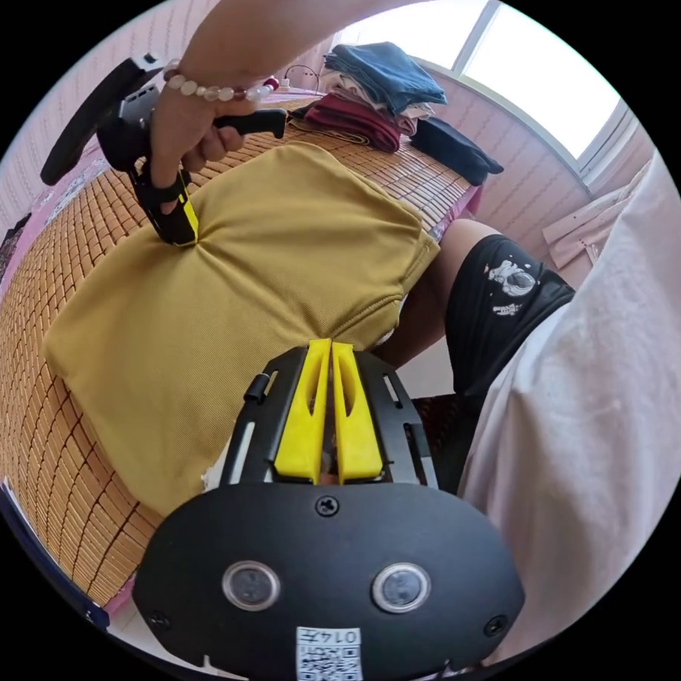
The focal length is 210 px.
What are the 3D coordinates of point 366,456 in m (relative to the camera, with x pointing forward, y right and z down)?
(0.065, 0.009, 0.039)

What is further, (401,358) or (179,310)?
(401,358)

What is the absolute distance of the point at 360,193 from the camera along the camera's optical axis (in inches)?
9.51

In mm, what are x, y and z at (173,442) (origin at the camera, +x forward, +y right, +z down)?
(128, -138, 85)

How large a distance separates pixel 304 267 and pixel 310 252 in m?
0.021

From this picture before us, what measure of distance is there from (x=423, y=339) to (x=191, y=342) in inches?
18.67

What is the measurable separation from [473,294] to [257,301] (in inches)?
11.21

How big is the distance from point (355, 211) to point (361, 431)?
25.8 centimetres

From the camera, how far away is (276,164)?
230 mm

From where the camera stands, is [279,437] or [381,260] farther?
[381,260]

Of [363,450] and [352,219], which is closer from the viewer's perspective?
[363,450]

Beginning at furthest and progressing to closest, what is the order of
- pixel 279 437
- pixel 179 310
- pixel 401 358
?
pixel 401 358 > pixel 179 310 > pixel 279 437

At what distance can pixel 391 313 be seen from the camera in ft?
0.721

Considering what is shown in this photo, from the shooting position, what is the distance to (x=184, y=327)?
0.514 feet

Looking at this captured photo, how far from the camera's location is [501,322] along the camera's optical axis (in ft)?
0.727

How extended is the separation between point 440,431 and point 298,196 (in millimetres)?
384

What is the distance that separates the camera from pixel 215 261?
0.586 ft

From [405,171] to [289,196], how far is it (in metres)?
0.344

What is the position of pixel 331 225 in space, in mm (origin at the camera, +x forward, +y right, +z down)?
(224, -10, -133)

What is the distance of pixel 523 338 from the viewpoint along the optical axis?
19.2cm

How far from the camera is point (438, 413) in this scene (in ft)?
1.061

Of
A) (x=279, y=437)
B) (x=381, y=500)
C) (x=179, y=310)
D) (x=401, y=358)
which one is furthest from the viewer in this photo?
(x=401, y=358)

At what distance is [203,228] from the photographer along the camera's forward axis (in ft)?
0.607
